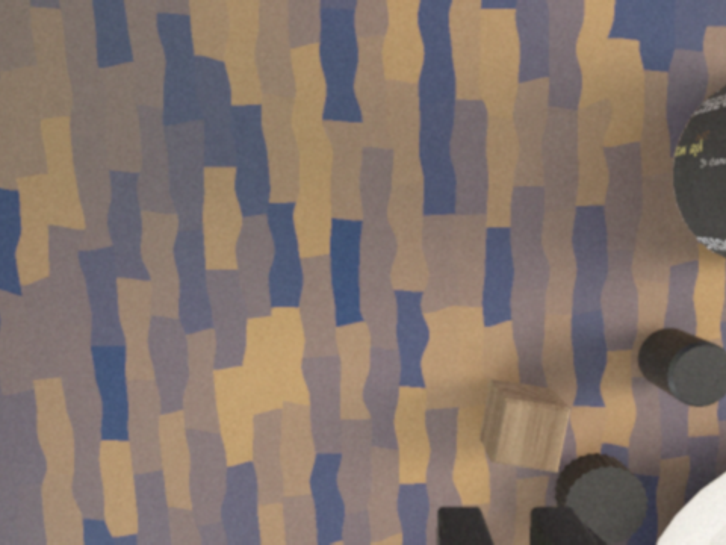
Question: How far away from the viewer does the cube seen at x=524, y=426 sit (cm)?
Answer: Roughly 21.0 centimetres from the viewpoint.

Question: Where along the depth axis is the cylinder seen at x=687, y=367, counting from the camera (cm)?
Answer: It's roughly 20.6 centimetres from the lens.

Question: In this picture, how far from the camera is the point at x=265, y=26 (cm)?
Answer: 21.9 centimetres.

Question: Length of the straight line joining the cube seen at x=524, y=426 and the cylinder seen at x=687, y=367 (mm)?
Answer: 63 millimetres or so.

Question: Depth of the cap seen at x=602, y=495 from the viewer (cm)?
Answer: 22.7 centimetres or so.

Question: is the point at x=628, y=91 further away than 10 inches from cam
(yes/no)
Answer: no

